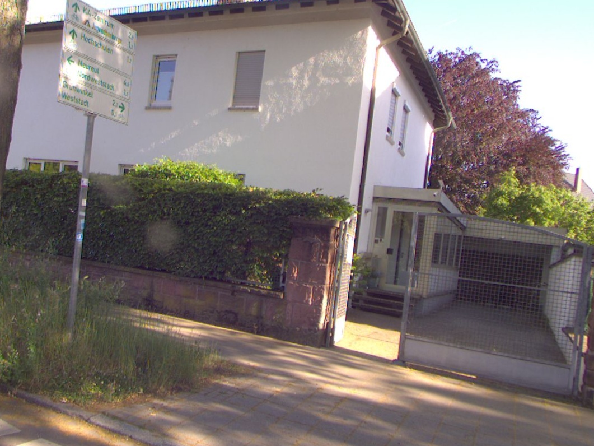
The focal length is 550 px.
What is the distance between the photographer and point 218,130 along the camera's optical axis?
47.8 ft

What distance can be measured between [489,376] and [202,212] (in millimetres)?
4693

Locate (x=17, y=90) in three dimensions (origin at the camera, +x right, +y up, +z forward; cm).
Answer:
(-336, 154, 633)

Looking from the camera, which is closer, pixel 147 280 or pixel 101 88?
pixel 101 88

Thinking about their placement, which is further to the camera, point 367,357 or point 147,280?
point 147,280

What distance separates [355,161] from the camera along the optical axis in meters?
13.2

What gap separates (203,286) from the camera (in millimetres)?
8673

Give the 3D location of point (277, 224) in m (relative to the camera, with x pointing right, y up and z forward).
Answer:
(-0.30, -0.03, 8.27)

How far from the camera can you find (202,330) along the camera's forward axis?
26.2ft

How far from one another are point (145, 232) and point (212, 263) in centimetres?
135

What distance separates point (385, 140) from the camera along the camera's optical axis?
15752 mm

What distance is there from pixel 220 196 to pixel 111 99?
10.4 ft

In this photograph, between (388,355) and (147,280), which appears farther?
(147,280)

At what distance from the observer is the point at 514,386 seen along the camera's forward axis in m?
7.43

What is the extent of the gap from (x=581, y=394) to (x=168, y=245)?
20.1 feet

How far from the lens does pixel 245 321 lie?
8363 millimetres

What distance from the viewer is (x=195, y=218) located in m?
8.77

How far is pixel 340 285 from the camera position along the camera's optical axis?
26.9 feet

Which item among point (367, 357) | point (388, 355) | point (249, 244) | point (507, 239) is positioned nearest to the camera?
point (367, 357)

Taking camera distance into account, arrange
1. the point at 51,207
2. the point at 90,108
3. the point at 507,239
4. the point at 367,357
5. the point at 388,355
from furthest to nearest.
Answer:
the point at 507,239, the point at 51,207, the point at 388,355, the point at 367,357, the point at 90,108

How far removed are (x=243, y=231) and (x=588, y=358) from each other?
4.67 meters

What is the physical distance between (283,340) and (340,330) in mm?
1017

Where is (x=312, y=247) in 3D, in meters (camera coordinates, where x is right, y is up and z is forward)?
(0.21, -0.34, 8.06)
